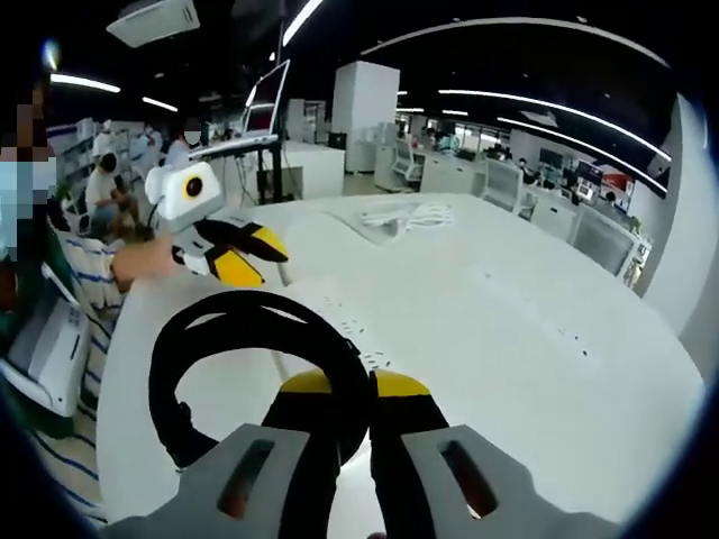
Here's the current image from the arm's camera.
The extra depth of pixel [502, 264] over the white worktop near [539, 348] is 7.1 in.
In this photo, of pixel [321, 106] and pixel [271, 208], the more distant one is pixel [321, 106].
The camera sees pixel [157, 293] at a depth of 10.5 in.
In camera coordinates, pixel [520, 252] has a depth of 19.3 in.
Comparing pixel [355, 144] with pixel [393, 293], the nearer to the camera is pixel [393, 293].
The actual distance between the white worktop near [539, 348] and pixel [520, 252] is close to 12.8 in.
